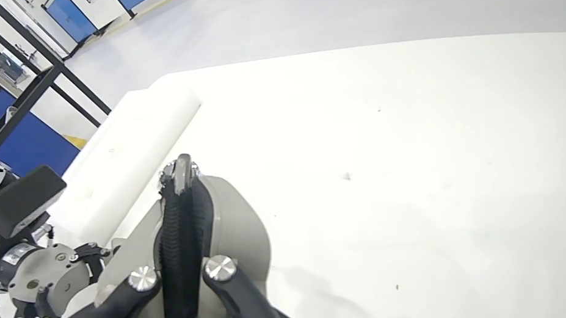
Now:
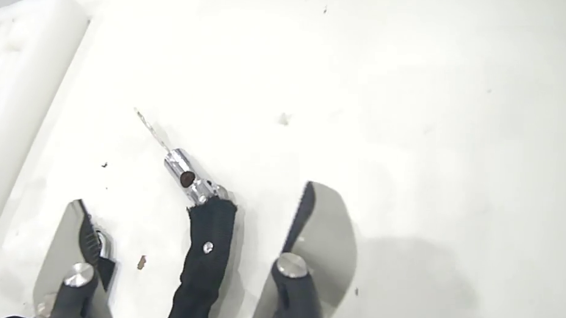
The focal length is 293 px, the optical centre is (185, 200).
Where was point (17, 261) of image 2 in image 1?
hidden
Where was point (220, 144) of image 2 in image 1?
[294, 190]
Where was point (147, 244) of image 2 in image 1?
hidden
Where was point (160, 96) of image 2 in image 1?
[251, 158]
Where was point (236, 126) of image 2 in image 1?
[306, 180]
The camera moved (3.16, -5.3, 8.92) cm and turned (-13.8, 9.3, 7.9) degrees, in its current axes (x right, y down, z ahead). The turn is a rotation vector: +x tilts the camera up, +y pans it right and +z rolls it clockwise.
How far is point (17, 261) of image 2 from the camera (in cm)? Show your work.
Same point in image 1: hidden, so can't triangulate
Depth: about 29.5 cm
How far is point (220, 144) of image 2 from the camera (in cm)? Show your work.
Same point in image 1: (294, 190)
Lens distortion: small
Corrected for the turn = (294, 190) rotated by (13.8, -9.3, -7.9) degrees = (239, 108)
Disparity in y = 108 - 144 = -36 px
Pixels from centre = 108 - 200 = -92 px
Depth = (focal length * move down - pixels from centre * move ahead) / disparity = (293 * (-5.3) - (-92) * 8.92) / (-36) = (-1552.9 - (-820.64)) / (-36) = -732.26 / (-36) = 20.3 cm
